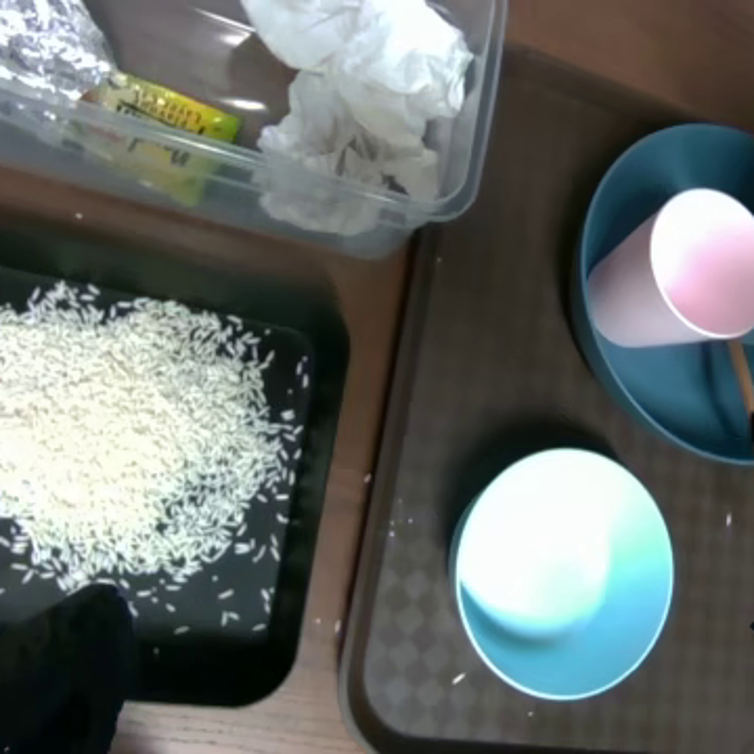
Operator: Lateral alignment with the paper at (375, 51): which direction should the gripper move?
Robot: left
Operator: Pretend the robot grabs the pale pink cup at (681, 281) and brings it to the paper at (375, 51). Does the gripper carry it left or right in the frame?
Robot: left
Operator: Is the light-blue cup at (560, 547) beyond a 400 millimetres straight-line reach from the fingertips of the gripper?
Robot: no
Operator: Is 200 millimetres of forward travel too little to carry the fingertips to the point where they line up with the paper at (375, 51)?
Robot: yes
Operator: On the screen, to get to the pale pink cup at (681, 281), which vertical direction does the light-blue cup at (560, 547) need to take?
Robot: up
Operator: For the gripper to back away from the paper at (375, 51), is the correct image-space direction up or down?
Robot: down
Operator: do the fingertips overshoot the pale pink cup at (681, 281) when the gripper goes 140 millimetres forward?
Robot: no
